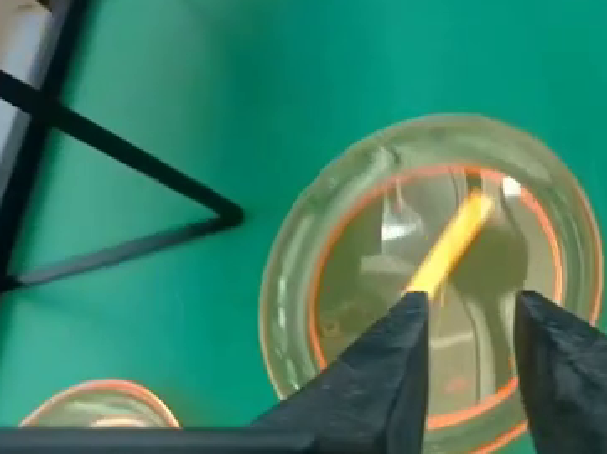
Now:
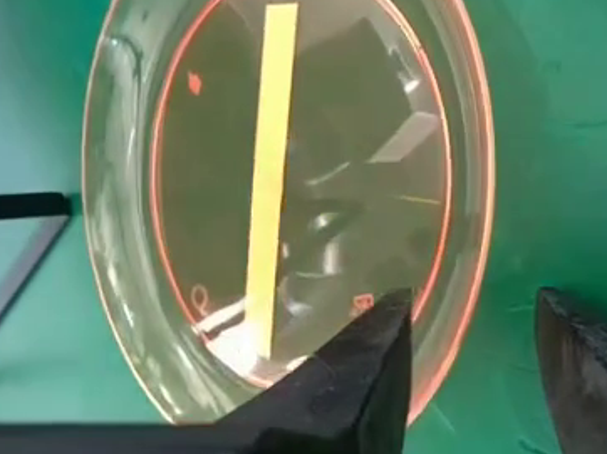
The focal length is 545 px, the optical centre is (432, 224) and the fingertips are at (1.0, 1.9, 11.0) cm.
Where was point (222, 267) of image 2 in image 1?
[359, 316]
